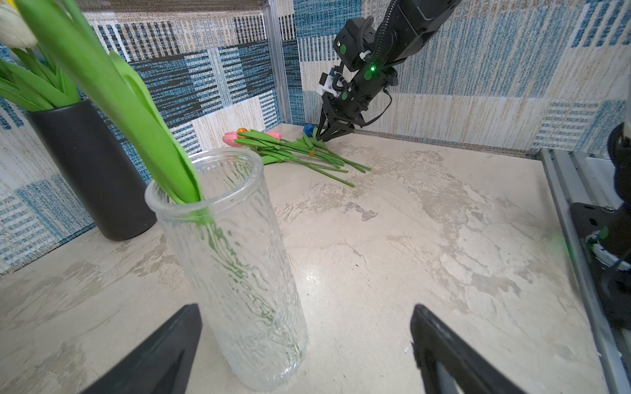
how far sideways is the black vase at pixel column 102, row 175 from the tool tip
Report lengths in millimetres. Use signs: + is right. -310
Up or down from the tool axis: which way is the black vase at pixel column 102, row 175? down
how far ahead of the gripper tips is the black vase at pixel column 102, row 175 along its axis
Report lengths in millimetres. 260
